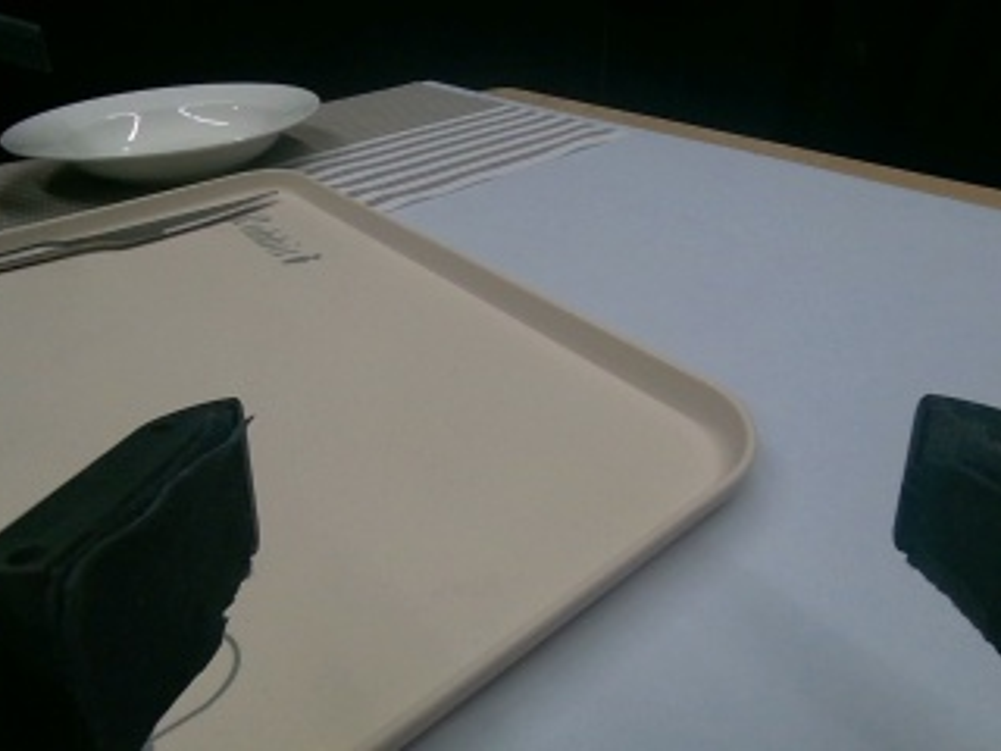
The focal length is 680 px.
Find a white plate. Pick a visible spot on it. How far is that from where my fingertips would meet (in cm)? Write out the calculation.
Where the fingertips would meet: pixel (568, 414), depth ≈ 11.2 cm
White plate: pixel (176, 132), depth ≈ 54.4 cm
Ahead = object depth - fingertip depth = 54.4 - 11.2 = 43.2 cm
Right of the fingertips ≈ -28.1 cm
Down from the fingertips ≈ -20.1 cm
Distance = sqrt(ahead^2 + right^2 + down^2) = sqrt(43.2^2 + (-28.1)^2 + (-20.1)^2) = 55.3 cm
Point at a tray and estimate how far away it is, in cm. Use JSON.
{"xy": [489, 452], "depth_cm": 22.3}
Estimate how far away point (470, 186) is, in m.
0.448
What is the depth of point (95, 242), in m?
0.376
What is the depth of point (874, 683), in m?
0.157
